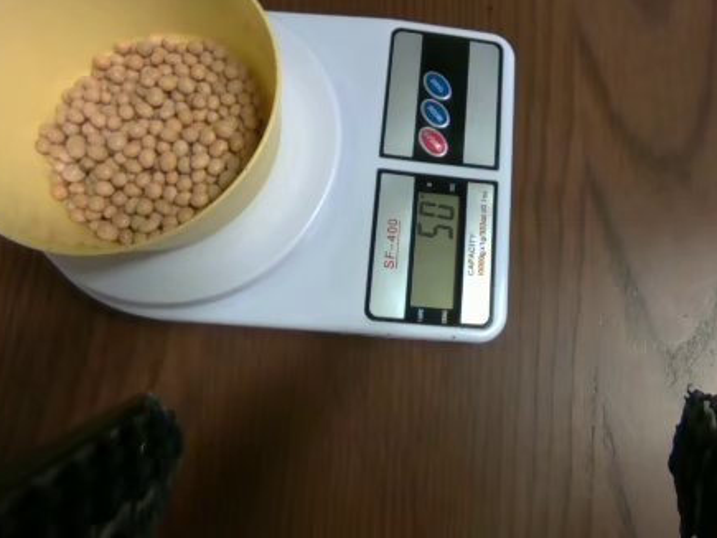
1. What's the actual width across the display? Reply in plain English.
A grasp on the display requires a jaw opening of about 0.018 m.
